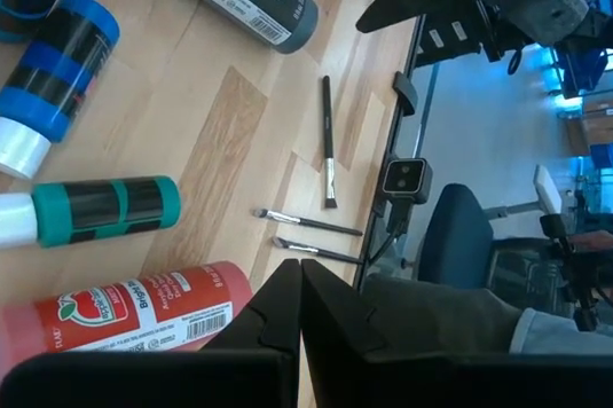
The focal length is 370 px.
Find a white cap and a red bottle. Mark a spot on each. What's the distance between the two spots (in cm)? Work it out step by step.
White cap: at (12, 149), depth ≈ 17.3 cm
Red bottle: at (162, 312), depth ≈ 20.2 cm
Gap in the image plane ≈ 10.5 cm
Depth gap = 20.2 − 17.3 = 2.9 cm
Distance = √(gap in the image plane² + depth gap²) = √(10.5² + 2.9²) = 10.9 cm
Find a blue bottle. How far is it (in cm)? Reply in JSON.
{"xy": [42, 96], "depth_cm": 17.9}
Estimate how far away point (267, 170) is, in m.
0.32
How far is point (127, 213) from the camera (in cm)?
20.5
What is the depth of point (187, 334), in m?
0.21
